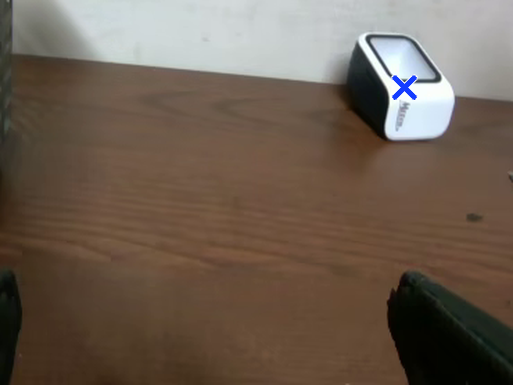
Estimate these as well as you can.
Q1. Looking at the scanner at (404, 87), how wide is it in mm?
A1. 139 millimetres or so.

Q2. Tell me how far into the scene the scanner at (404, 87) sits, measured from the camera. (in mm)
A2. Estimated at 480 millimetres.

